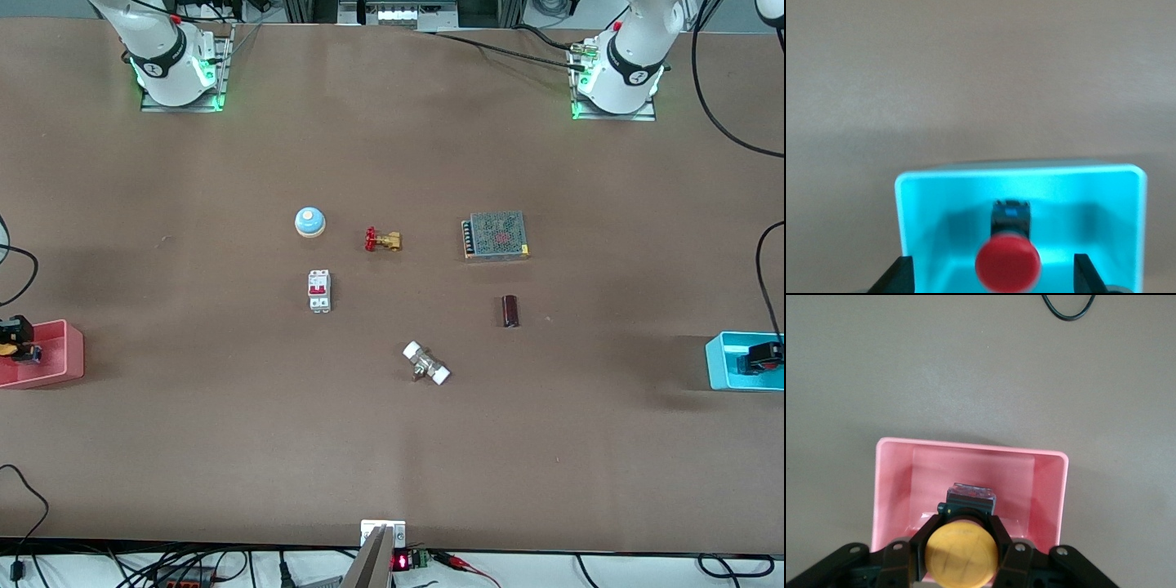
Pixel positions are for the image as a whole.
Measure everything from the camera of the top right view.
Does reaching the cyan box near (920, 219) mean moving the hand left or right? left
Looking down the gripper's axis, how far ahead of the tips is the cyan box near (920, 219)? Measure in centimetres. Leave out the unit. 2
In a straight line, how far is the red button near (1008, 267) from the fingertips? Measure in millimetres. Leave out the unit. 13
